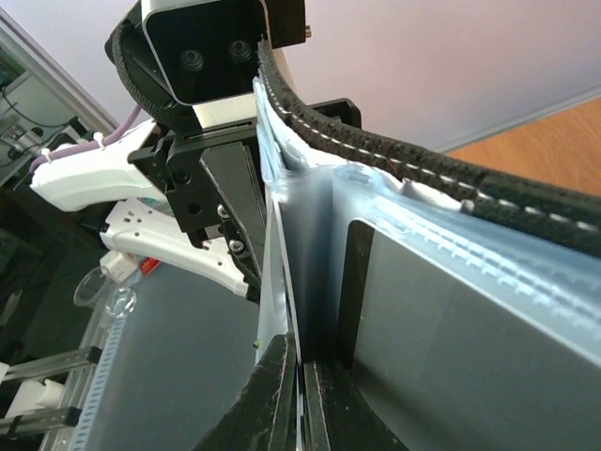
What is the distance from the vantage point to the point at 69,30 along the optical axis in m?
0.560

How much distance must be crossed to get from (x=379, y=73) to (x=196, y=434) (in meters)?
0.626

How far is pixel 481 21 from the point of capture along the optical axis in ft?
1.790

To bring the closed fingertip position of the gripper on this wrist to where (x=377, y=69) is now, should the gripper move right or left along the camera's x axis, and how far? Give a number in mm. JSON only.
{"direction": "right", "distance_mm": 129}

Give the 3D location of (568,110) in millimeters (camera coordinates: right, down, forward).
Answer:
(426, -177, 574)

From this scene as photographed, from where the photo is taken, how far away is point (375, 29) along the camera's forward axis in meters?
0.555

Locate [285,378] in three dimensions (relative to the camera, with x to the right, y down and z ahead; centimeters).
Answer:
(-0.2, 3.0, 7.0)

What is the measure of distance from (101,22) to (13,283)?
11.044 feet

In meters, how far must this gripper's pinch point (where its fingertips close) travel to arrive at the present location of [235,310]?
0.574

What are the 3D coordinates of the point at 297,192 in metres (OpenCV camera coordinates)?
(0.000, -0.006, 0.073)

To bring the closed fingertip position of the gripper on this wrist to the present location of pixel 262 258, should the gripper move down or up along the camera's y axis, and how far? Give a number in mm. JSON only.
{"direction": "up", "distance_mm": 21}

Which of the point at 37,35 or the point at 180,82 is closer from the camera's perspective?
the point at 180,82

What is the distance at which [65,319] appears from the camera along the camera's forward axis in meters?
2.504

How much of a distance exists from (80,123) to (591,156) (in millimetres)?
816

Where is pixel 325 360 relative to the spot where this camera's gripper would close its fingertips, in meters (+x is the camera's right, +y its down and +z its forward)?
(0.005, -0.005, -0.019)

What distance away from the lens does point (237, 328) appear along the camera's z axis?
2.031 ft

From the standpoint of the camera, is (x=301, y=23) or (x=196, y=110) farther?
(x=196, y=110)

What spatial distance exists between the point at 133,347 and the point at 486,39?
818 mm

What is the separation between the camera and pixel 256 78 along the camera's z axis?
14.5 cm

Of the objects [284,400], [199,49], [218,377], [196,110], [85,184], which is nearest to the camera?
[284,400]

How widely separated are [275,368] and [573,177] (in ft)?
1.923

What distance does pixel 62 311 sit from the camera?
259.4cm

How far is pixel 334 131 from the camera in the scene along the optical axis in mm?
73

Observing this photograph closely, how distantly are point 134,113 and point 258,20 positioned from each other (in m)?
0.223

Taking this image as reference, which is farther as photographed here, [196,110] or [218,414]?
[218,414]

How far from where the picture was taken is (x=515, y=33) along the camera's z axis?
0.558 m

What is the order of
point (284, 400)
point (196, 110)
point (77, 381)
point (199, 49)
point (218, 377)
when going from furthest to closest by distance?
point (77, 381), point (218, 377), point (196, 110), point (199, 49), point (284, 400)
